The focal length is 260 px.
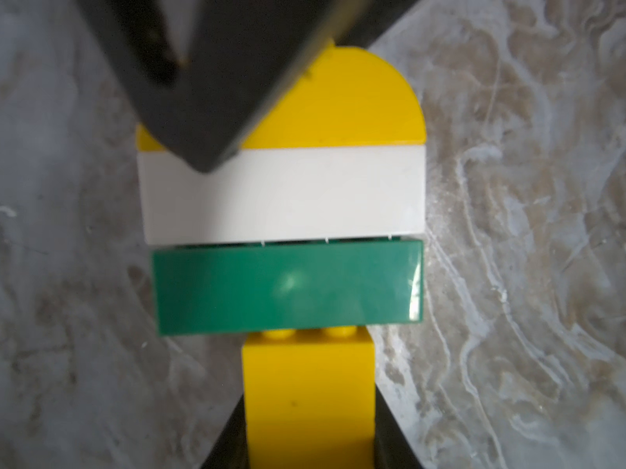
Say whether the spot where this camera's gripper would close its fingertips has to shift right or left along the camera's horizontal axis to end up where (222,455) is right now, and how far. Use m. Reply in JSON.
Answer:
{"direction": "left", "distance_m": 0.020}

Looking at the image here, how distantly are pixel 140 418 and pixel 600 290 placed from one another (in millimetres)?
177

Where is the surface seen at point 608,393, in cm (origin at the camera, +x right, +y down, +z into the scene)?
(11.9, 6.0, 10.4)

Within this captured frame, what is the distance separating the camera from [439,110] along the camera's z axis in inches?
3.55

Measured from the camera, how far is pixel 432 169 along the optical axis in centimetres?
9.2

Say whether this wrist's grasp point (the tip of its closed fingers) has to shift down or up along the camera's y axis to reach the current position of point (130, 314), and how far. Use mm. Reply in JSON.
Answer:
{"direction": "up", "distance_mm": 28}

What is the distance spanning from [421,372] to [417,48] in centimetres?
10.6

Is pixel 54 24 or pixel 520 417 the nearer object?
pixel 54 24

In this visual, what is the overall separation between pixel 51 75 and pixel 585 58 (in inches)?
6.81

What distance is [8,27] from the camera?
0.081 m

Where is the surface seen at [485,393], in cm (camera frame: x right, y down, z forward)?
(6.7, 5.8, 10.1)

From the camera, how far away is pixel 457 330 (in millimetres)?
98

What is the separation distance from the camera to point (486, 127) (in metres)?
0.092

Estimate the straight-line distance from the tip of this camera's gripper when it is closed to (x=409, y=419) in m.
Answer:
0.040

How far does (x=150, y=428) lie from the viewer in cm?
9.4

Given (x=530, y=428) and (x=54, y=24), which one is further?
(x=530, y=428)

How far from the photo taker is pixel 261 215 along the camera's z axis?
57 millimetres

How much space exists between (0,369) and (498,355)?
0.179 metres

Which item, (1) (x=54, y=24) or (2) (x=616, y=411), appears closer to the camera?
(1) (x=54, y=24)

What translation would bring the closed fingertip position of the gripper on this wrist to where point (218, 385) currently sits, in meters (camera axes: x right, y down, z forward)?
(-0.034, -0.002, 0.000)

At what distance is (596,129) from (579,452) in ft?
0.393

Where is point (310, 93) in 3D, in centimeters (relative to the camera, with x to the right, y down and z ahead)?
(-0.1, -2.8, 5.7)

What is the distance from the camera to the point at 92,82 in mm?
83

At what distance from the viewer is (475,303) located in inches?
3.82

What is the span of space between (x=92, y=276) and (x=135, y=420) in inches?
2.02
